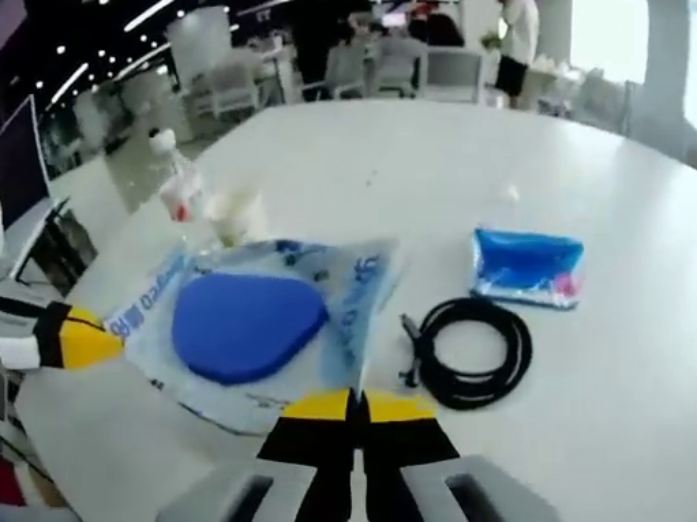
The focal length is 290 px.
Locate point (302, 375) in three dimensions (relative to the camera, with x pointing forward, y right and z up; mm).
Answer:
(132, -23, -56)

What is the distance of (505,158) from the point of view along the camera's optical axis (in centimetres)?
47.3

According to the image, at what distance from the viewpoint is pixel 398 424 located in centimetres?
8.0

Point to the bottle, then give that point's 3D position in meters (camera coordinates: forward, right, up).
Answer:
(176, 187), at (0.287, -0.200, 0.086)

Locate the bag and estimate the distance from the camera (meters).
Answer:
(358, 284), 0.147 meters

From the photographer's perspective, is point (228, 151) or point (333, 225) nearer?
point (333, 225)

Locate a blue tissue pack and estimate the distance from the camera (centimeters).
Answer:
[525, 267], 26.3 centimeters

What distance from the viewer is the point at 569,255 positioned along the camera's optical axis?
242 millimetres

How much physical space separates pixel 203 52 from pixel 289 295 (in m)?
5.566

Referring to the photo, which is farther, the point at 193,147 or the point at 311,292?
the point at 193,147

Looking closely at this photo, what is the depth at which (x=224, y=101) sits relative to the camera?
2383 millimetres

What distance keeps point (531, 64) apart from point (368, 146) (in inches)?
111.76

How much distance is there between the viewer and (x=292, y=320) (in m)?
0.150

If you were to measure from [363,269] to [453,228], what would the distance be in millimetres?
236

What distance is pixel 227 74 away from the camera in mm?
2189

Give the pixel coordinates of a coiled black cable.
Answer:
(467, 350)

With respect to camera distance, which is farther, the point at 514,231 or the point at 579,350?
the point at 514,231

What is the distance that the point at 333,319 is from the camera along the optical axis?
0.147m

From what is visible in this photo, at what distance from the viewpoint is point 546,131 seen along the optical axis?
592 mm

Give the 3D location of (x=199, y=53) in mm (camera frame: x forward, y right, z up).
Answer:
(3575, -2609, 3603)

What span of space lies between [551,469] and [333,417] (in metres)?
0.203
